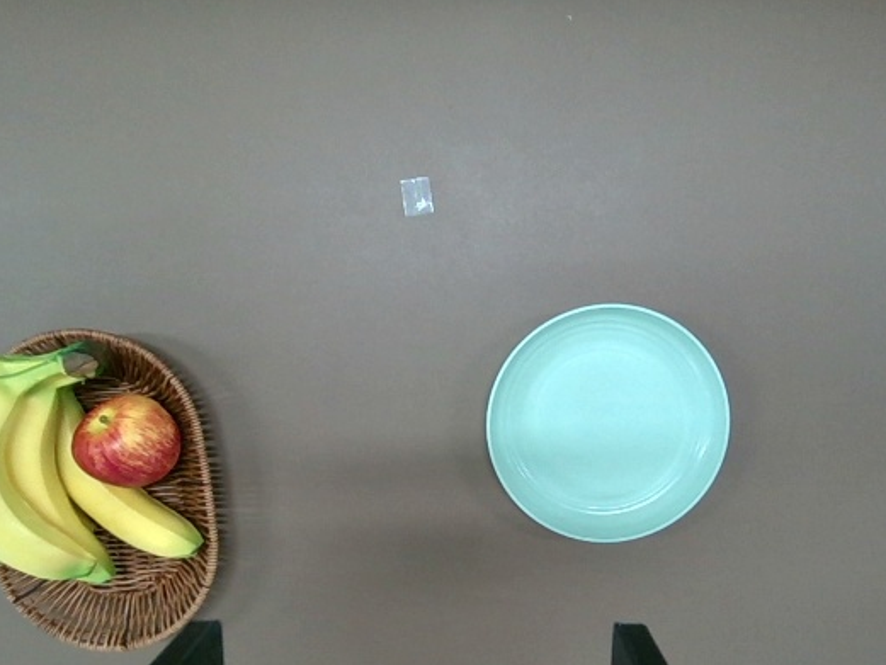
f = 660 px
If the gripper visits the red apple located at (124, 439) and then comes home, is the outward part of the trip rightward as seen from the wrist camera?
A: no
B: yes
A

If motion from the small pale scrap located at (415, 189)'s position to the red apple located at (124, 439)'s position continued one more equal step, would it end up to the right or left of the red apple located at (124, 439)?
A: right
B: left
B

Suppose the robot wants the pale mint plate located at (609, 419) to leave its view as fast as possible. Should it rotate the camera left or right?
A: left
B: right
A

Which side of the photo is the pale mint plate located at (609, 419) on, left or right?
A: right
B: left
A

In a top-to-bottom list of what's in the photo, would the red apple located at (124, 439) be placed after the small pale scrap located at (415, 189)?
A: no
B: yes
B

